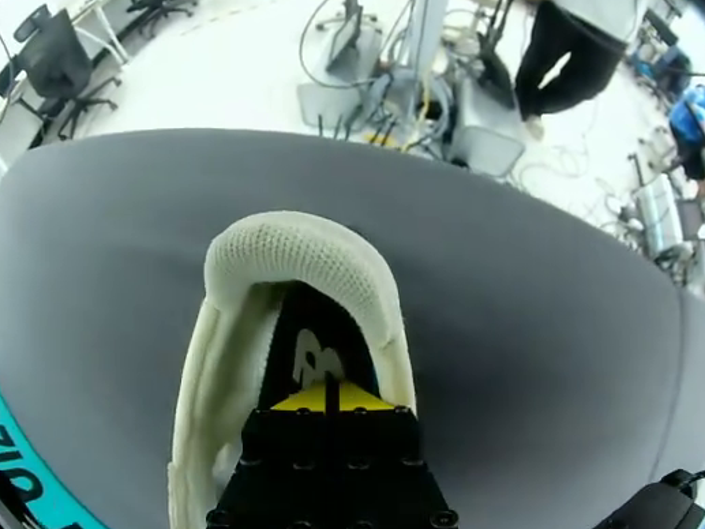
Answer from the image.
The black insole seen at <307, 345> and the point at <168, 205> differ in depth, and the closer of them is the black insole seen at <307, 345>.
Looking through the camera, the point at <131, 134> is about 21.7 cm away.
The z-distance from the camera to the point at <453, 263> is 17.9 cm.
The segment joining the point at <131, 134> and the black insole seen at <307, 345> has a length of 29.2 cm.
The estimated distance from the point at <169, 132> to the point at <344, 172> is 17.8 cm.
